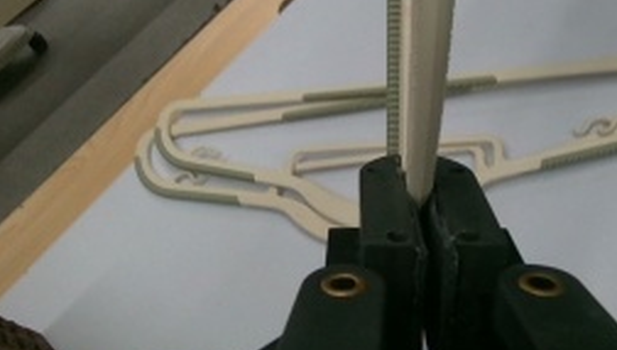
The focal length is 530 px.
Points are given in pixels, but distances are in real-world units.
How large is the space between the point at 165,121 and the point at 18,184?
1.17 m

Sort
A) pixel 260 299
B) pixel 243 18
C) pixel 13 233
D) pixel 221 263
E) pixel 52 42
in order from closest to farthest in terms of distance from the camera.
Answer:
pixel 260 299
pixel 221 263
pixel 13 233
pixel 243 18
pixel 52 42

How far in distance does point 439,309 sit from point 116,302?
1.167ft

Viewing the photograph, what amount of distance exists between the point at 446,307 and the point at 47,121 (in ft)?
5.47

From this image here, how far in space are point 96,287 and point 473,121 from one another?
302 millimetres

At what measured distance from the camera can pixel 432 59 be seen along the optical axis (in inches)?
3.11

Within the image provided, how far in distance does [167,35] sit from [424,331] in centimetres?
162.0

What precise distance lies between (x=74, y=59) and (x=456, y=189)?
5.876ft

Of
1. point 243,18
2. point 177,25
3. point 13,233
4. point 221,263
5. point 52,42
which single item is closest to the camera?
point 221,263

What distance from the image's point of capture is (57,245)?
1.453 ft

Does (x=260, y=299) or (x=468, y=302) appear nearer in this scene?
(x=468, y=302)

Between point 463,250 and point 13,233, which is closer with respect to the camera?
point 463,250

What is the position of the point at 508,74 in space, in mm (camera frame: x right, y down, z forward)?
(145, -73, 373)

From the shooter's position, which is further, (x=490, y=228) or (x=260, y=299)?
(x=260, y=299)

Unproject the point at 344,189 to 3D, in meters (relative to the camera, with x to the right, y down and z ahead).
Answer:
(0.026, 0.010, 0.377)

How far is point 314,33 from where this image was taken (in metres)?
0.48

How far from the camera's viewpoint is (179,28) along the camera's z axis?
1590 millimetres

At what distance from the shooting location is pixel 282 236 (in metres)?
0.37

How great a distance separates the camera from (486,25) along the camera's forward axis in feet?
1.36

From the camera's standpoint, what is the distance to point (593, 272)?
288 mm

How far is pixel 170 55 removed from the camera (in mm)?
1528

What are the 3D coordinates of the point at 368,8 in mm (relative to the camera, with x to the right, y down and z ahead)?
(54, -150, 471)

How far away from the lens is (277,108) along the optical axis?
433 mm
